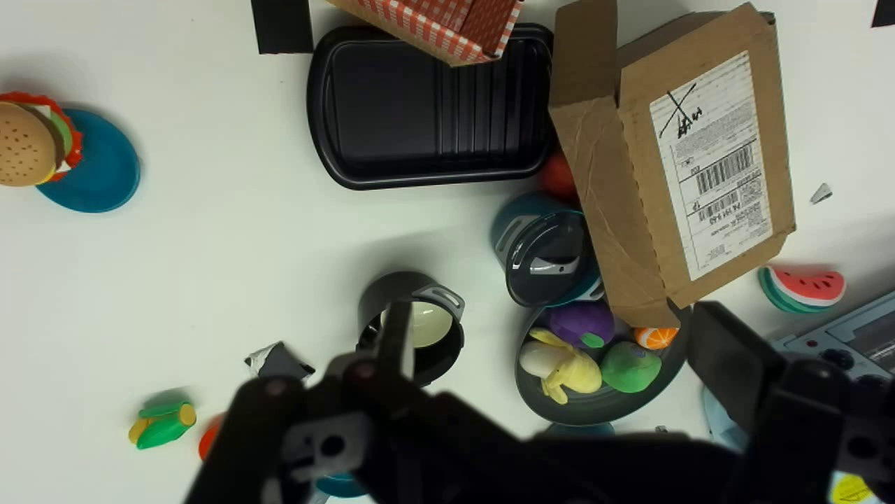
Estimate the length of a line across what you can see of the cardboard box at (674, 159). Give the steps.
Real span: about 20.7 cm
Edges: (572, 170), (788, 149)
Span in the image = sqrt((788 - 572)^2 + (170 - 149)^2) = 217 px
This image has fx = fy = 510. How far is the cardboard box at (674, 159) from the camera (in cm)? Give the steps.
Depth = focal length * real span / span in the image = 510 * 20.7 / 217 = 48.6 cm
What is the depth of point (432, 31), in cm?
35.6
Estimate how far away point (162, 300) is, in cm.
55.9
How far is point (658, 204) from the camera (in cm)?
47.6
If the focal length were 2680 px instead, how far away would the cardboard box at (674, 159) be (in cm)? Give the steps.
Depth = focal length * real span / span in the image = 2680 * 20.7 / 217 = 255.6 cm
